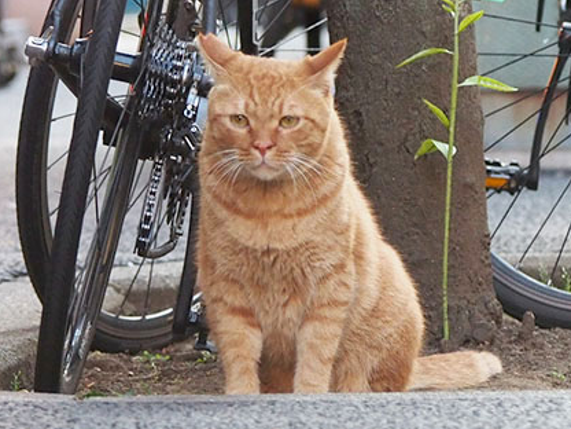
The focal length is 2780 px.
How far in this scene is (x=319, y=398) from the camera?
17.2 ft

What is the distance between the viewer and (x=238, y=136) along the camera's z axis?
5622 mm

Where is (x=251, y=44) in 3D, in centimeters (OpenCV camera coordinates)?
(-9, -44, 728)

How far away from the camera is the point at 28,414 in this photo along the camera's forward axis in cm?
500

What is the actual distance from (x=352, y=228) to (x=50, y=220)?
1.38m

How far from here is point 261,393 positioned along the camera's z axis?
566cm

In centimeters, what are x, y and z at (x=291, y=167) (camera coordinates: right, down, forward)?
(1, -10, 561)

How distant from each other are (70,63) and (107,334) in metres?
1.57

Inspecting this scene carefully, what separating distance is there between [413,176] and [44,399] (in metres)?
1.88

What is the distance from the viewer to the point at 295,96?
567 cm

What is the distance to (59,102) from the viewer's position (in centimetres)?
764

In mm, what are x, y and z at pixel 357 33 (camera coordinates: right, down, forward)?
(181, -453, 6967)

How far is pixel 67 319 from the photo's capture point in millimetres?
5433

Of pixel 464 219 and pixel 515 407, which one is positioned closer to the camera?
pixel 515 407

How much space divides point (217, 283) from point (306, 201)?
0.27 meters

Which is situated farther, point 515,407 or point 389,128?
point 389,128

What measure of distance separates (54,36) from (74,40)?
0.17m

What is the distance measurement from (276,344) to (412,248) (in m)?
1.11

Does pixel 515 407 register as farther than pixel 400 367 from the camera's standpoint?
No

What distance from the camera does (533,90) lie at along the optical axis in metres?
11.0

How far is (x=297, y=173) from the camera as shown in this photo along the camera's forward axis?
5.64m
